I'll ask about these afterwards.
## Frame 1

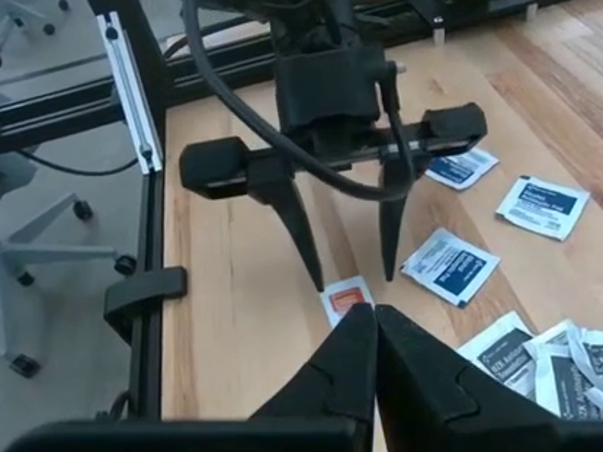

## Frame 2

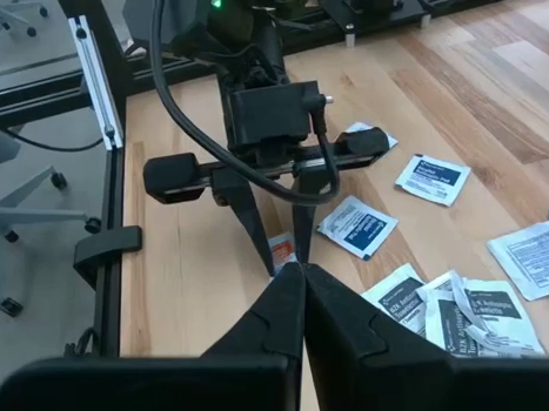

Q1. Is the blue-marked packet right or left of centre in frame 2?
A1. right

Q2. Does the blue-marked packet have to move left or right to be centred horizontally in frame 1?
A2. left

